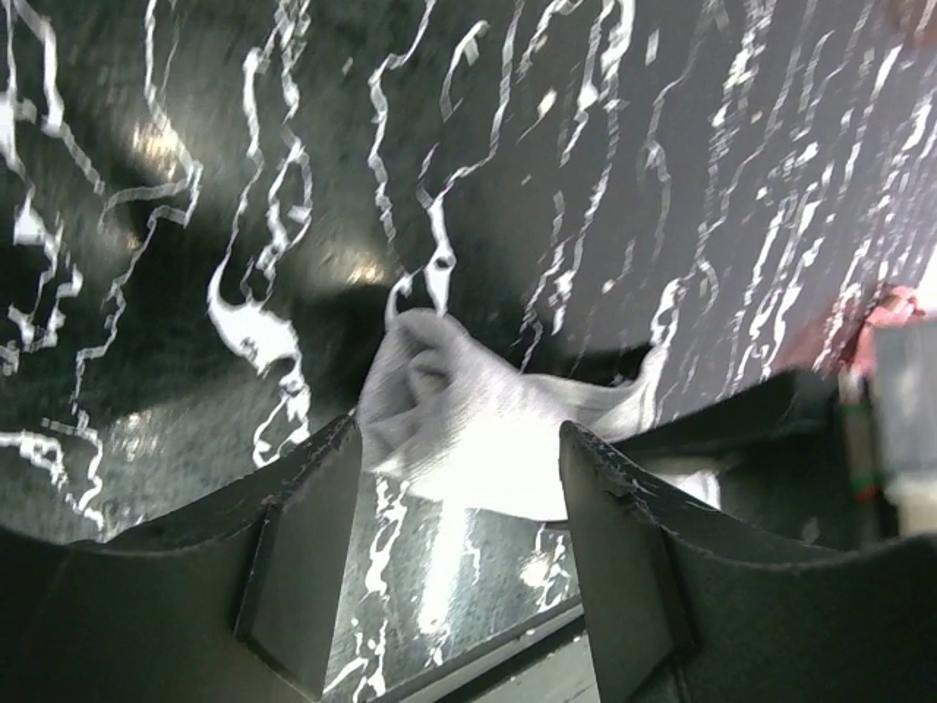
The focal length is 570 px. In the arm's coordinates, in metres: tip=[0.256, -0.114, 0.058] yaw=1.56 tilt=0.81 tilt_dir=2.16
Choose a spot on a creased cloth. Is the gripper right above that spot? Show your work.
Creased cloth: at (457, 423)
Going straight down, the gripper lands at: (363, 365)
Error right in the picture ≈ 0.018 m
Error up in the picture ≈ -0.017 m
Picture right, in the arm's axes = (cos(yaw), sin(yaw)) = (cos(1.56), sin(1.56)) = (0.011, 1.000)
Picture up, in the arm's axes = (-sin(yaw), cos(yaw)) = (-1.000, 0.011)
Move = error right × picture right + error up × picture up = 0.018 × (0.011, 1.000) + (-0.017) × (-1.000, 0.011) = (0.017, 0.018) m
Goal = tip + move = (0.256, -0.114) + (0.017, 0.018) = (0.273, -0.096) m
Distance to move = √(0.017² + 0.018²) = 0.025 m
Lined up (within 0.02 m)? 0.025 ≥ 0.02, so no
